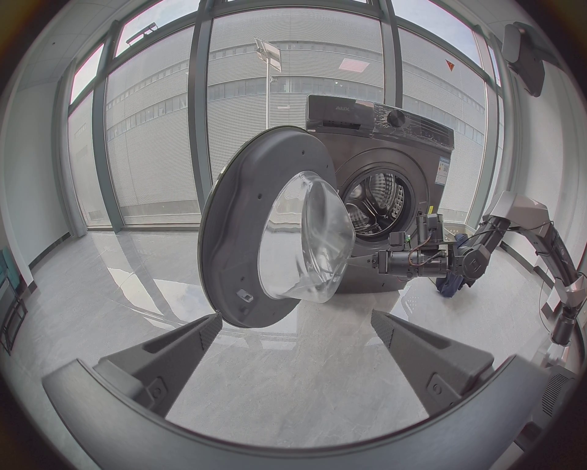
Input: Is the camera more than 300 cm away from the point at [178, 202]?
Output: No.
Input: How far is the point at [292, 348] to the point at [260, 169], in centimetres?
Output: 62.5 cm.
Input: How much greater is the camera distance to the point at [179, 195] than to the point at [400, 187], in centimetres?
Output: 72.4 cm.
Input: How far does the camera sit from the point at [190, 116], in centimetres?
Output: 86.9 cm.
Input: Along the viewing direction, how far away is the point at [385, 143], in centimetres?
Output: 43.3 cm.
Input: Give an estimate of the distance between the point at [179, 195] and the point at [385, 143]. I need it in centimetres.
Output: 159.0 cm.
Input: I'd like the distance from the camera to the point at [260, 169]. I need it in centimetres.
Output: 20.5 cm.
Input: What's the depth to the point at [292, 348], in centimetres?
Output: 53.7 cm.
